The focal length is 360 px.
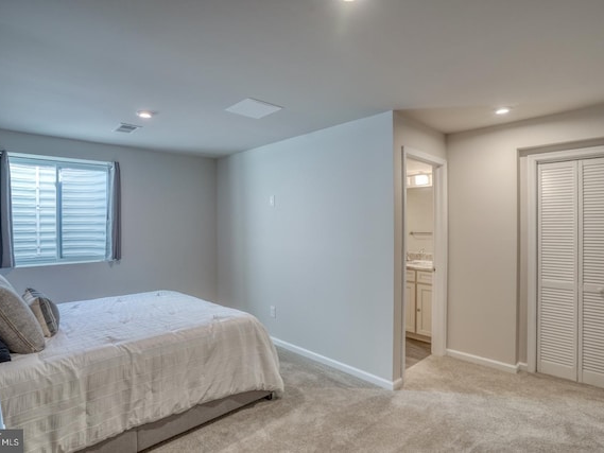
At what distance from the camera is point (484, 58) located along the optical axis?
7.01 ft

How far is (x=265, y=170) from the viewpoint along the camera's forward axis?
4.42m

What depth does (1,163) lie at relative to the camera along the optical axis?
3.54m

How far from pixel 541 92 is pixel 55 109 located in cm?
385

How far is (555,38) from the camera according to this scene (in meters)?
1.91

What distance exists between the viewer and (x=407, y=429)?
8.15 ft

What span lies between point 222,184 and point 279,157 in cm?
135

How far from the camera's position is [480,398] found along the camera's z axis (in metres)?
2.95

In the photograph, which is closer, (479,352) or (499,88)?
(499,88)

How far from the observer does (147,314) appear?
2854 mm

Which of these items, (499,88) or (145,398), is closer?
(145,398)

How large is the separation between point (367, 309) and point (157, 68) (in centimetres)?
254

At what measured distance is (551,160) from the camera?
3.40 meters

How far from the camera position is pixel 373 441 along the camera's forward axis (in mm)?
2328

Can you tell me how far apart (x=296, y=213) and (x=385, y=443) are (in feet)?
7.76

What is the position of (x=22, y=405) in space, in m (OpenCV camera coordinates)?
(-1.40, 0.90, 1.75)

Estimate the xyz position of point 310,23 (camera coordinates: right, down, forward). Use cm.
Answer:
(4, -98, 173)

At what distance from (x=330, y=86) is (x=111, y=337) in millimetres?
2247

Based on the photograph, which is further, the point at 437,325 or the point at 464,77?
the point at 437,325

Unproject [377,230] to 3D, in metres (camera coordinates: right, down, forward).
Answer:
(0.66, 0.04, 3.21)

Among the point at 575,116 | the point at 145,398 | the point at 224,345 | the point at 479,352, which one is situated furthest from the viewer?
the point at 479,352

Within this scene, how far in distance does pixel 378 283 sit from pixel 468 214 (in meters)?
1.36

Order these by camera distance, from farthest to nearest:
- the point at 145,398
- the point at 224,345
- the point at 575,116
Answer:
the point at 575,116 > the point at 224,345 > the point at 145,398
